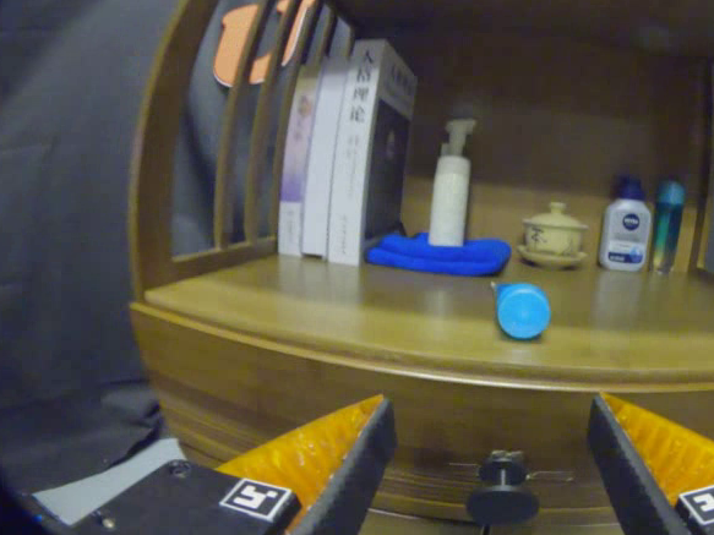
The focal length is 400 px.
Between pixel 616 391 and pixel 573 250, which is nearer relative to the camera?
pixel 616 391

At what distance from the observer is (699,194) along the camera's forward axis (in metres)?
0.375

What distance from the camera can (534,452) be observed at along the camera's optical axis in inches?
6.69

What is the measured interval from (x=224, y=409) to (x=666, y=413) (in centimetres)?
27.3

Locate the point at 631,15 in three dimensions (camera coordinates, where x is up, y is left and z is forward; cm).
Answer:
(34.8, -28.2, 28.2)

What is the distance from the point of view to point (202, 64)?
0.872 metres

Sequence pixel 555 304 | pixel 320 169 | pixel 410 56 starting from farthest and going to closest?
pixel 410 56
pixel 320 169
pixel 555 304

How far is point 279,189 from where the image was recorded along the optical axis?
0.427 m

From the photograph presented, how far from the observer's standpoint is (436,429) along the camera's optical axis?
0.188 m

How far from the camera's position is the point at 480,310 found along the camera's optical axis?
0.268 meters

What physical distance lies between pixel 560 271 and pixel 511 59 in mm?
341

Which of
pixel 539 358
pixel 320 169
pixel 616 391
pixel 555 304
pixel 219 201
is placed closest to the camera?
pixel 616 391

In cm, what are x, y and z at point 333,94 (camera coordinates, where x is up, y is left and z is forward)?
(20.0, 3.8, 37.6)

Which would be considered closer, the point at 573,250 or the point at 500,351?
the point at 500,351

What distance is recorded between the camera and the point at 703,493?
0.153 ft

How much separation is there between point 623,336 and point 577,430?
3.52 inches

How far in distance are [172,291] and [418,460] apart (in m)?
0.218

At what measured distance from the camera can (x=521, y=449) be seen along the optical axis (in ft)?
0.565

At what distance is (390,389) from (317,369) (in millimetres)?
41

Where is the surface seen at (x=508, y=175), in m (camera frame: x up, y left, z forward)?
(0.141, -0.195, 0.480)

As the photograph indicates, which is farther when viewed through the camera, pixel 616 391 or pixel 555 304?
pixel 555 304

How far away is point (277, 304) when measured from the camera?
275mm

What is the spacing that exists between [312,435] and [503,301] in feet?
0.462
